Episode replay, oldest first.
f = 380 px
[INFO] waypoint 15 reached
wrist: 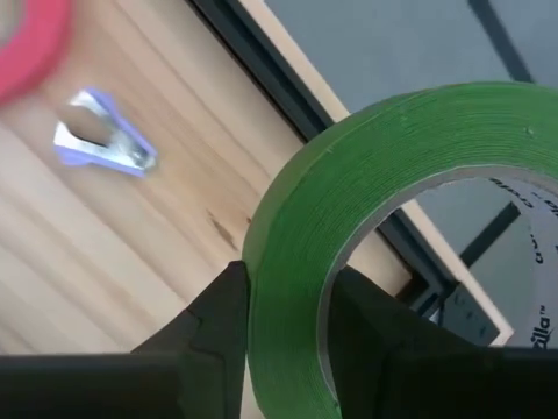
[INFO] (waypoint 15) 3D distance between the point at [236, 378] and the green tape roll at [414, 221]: 25.7 cm
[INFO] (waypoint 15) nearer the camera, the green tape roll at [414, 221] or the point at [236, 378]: the point at [236, 378]
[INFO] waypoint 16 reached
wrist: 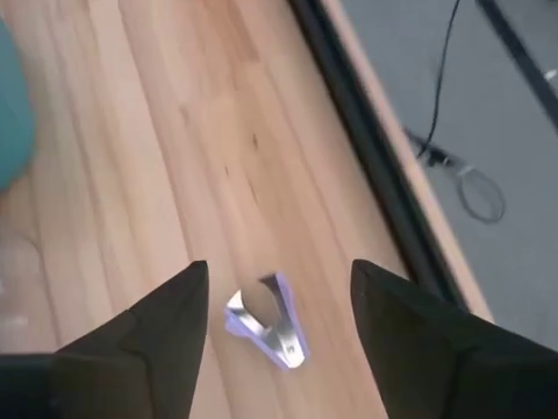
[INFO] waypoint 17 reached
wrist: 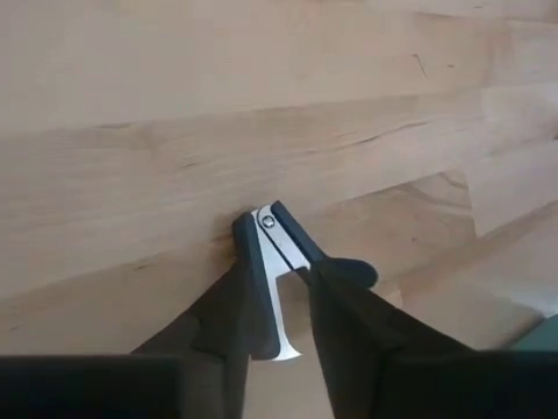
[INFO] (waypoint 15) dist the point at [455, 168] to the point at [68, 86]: 22.5 cm
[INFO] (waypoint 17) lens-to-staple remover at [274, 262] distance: 14.0 cm
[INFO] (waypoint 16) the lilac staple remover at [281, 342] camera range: 23.0 cm
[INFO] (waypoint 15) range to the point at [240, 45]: 25.0 cm
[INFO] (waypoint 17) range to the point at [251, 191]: 15.7 cm
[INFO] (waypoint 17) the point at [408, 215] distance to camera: 21.6 cm
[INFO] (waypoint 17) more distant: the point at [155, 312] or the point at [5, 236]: the point at [155, 312]
